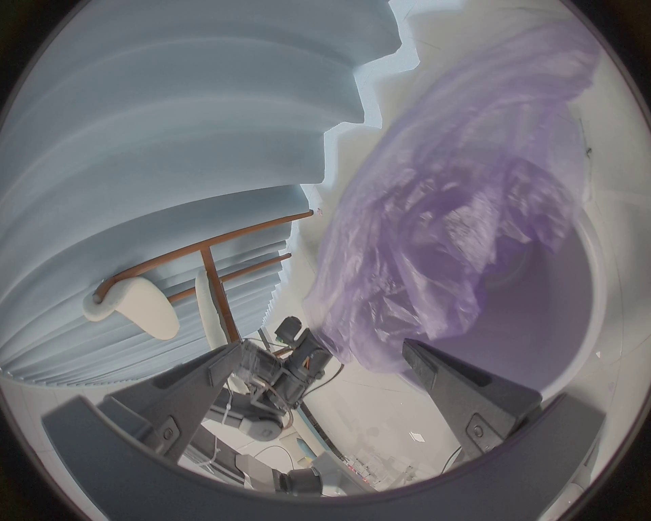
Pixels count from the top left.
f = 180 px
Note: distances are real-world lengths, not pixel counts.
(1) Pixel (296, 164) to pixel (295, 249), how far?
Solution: approx. 18.7 inches
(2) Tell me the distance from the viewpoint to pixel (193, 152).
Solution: approx. 10.5 inches
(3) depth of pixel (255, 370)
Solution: approx. 8.9 inches
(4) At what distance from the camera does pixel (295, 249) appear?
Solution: approx. 33.5 inches
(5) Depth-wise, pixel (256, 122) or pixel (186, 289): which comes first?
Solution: pixel (256, 122)
